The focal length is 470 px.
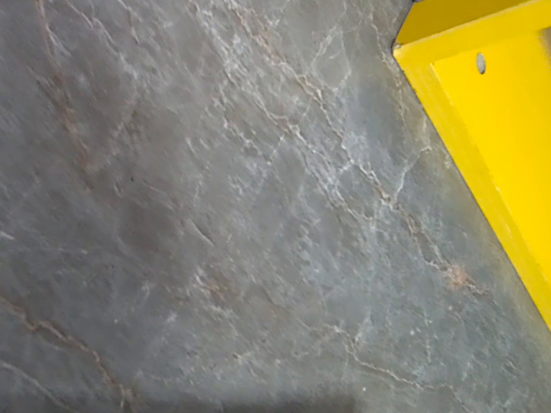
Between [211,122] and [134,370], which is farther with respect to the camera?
[211,122]

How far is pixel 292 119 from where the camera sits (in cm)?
18.3

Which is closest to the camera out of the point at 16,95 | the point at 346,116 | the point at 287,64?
the point at 16,95

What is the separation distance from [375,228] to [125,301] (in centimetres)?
12.3

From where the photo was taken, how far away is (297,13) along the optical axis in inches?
7.41

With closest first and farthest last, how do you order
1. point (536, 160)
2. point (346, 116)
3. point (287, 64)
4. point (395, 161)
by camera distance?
1. point (287, 64)
2. point (346, 116)
3. point (395, 161)
4. point (536, 160)

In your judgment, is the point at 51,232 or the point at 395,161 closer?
the point at 51,232

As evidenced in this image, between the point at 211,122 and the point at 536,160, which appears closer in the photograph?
the point at 211,122

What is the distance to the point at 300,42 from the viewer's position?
0.188 meters

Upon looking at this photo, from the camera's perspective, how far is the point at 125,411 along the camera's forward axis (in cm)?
12.6

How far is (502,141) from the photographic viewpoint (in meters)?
0.279

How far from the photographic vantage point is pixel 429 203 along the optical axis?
0.823ft

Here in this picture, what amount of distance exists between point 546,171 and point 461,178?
72 millimetres

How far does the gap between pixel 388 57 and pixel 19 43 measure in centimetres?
16.8

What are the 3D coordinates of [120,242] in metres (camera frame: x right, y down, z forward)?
(-0.044, 0.009, 0.127)

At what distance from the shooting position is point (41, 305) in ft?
0.358

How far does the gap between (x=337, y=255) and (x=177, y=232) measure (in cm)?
7.8

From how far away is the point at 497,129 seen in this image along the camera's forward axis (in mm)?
276

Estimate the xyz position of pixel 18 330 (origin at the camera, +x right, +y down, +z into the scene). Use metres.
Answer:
(-0.063, 0.029, 0.104)

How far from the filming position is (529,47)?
0.309 m

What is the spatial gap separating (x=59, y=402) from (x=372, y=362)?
0.136 m

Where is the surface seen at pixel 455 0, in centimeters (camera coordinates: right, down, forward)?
(7.2, -8.3, 23.0)

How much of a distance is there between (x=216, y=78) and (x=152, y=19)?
0.029 metres
